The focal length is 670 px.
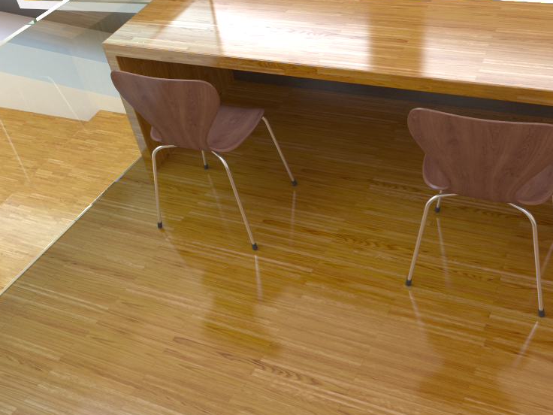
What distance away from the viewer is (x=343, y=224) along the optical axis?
2.42 metres

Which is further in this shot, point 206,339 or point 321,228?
point 321,228

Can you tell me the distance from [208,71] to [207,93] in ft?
3.64

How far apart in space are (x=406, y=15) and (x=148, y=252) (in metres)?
1.25

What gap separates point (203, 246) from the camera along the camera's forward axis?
2445mm

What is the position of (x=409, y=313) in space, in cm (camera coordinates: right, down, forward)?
(42, 33, 208)

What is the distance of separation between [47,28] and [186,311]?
1087 millimetres

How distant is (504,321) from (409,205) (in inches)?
23.1

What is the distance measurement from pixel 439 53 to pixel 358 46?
0.86 ft

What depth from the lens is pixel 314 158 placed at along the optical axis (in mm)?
2724

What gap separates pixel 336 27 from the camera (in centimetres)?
226

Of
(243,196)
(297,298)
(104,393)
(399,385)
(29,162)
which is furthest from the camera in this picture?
(243,196)

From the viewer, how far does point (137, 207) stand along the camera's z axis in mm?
2664

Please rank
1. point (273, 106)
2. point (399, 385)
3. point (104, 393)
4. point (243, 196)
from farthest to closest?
1. point (273, 106)
2. point (243, 196)
3. point (104, 393)
4. point (399, 385)

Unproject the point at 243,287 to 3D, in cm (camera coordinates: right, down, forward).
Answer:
(-11, 27, 227)

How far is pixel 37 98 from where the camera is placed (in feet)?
7.69

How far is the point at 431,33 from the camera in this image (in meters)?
2.14

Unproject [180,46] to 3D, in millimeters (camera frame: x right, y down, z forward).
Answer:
(-336, -562, 2323)

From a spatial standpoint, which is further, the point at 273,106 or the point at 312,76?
the point at 273,106

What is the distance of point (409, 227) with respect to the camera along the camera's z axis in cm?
235

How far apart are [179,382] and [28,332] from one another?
1.97 ft

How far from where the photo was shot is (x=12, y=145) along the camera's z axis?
2.30 m

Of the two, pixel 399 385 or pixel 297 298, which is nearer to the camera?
pixel 399 385
